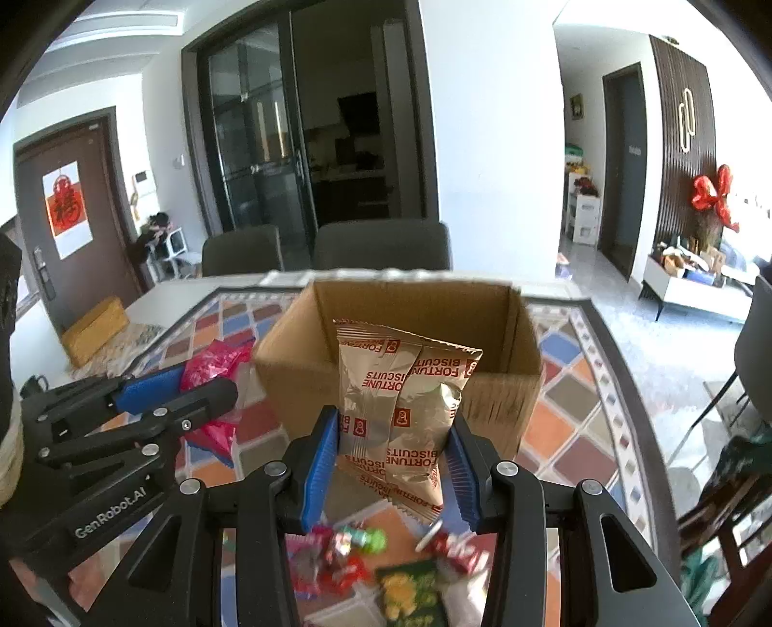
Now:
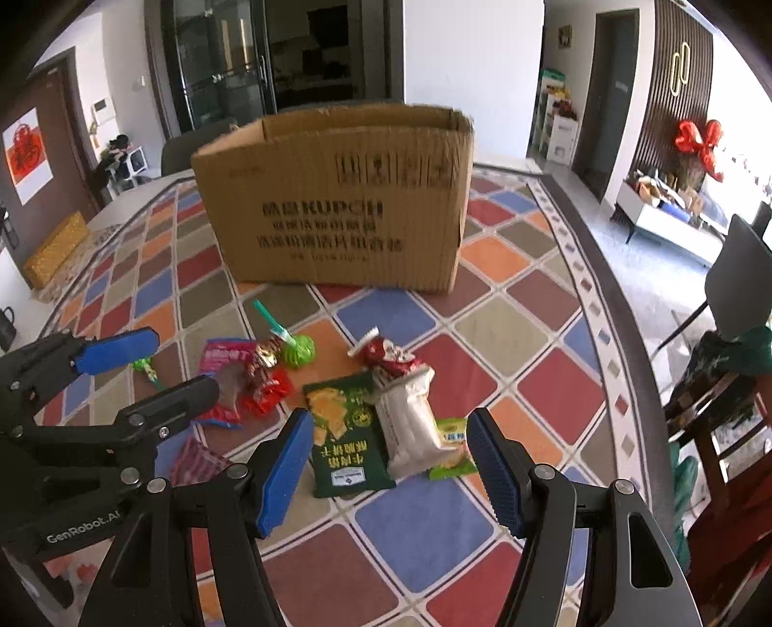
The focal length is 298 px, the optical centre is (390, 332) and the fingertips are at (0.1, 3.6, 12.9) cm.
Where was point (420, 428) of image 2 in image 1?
[477, 612]
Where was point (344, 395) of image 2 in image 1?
[414, 581]
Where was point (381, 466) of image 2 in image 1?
out of view
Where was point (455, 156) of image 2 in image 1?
[525, 400]
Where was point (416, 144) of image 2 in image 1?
[491, 393]
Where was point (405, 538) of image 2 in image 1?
out of view
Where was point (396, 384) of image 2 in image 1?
[460, 581]
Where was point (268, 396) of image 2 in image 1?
[345, 580]
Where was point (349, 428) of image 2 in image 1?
[418, 606]
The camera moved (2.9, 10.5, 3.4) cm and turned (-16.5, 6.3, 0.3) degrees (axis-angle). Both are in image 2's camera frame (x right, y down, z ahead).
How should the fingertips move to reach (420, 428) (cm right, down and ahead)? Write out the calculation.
Match in image 1: (477, 612)
Lens distortion: too large to triangulate
Depth by eye ~ 16.5 cm
Right of the camera ~ 1.7 cm
Down from the camera ~ 5.5 cm
From the fingertips = (right, down, depth) - fingertips = (1.7, 5.5, 16.5) - (0.1, 3.6, 12.9) = (1.6, 1.9, 3.6) cm
If I closed now, would that point be between the fingertips? no
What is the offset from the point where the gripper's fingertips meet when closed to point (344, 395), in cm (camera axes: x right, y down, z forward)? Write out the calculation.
Match in image 1: (414, 581)
Lens distortion: too large to triangulate
Depth by eye ~ 20.3 cm
Right of the camera = (x - centre x) * depth / focal length = (344 - 390) * 20.3 / 298 = -3.1 cm
Down from the camera = (y - centre y) * depth / focal length = (395 - 332) * 20.3 / 298 = 4.3 cm
From the fingertips = (right, down, depth) - fingertips = (-3.1, 4.3, 20.3) - (0.1, 3.6, 12.9) = (-3.2, 0.7, 7.4) cm
If I closed now, would that point be between the fingertips? no
